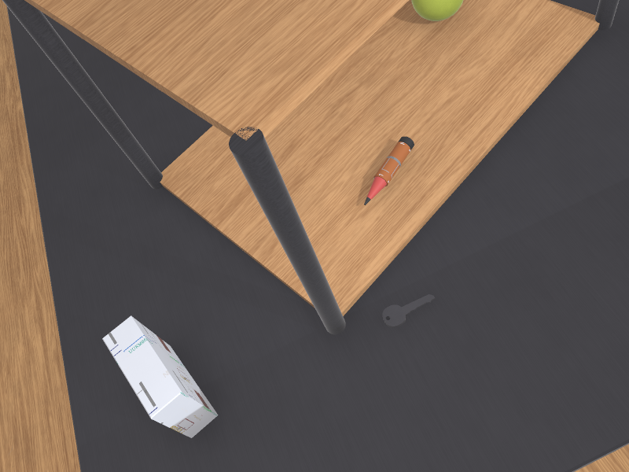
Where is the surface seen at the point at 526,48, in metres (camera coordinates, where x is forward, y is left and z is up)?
(0.611, -0.234, 0.207)

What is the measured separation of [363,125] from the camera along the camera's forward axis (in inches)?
23.80

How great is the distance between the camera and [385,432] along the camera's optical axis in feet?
1.47

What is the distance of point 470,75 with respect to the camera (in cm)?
60.9

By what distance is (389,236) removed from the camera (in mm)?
529

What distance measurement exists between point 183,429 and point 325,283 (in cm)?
17.4

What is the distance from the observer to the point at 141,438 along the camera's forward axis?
19.22 inches

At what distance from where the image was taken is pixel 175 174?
24.67 inches

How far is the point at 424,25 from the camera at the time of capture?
26.10 inches

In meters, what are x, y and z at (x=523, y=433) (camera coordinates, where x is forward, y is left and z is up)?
(0.427, -0.161, -0.152)

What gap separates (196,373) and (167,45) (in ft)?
0.98

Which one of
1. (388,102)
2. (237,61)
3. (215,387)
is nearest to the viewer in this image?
(237,61)

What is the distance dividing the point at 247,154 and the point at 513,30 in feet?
1.56

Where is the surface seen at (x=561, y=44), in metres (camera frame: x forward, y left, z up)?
(0.603, -0.270, 0.209)

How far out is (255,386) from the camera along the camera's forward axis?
490mm

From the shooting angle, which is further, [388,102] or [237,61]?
[388,102]

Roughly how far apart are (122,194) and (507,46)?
46.8 centimetres

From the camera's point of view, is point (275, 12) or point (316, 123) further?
point (316, 123)

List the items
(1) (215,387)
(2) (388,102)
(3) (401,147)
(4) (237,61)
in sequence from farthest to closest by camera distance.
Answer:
1. (2) (388,102)
2. (3) (401,147)
3. (1) (215,387)
4. (4) (237,61)

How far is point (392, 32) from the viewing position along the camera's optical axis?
66.8 cm

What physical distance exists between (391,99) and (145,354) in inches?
14.70

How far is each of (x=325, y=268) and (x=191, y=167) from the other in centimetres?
21.1

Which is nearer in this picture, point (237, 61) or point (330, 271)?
point (237, 61)
